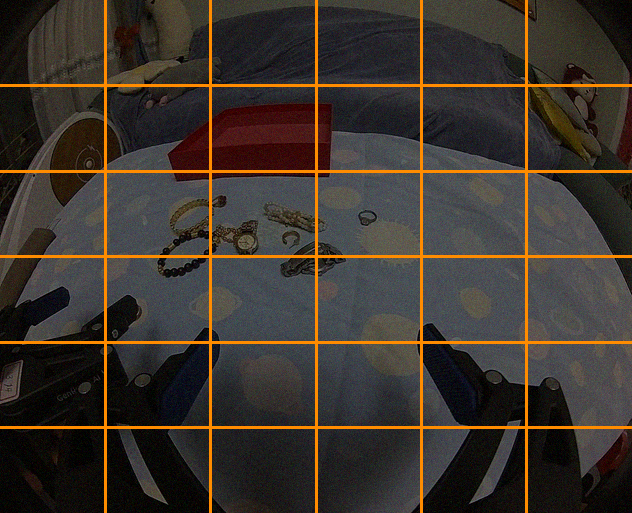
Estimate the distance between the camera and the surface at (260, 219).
roughly 25.8 centimeters
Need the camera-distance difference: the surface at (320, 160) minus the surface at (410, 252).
roughly 6.9 centimeters
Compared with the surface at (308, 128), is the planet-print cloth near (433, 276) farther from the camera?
no
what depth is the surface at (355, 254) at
roughly 22.4 centimeters
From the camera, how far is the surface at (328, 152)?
roughly 28.6 centimeters
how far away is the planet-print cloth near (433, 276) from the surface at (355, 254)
roughly 7.7 centimeters
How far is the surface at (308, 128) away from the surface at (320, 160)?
roughly 20.7 centimeters
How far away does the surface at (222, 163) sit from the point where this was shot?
roughly 30.1 centimeters
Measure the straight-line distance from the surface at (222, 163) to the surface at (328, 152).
roughly 14.7 centimeters
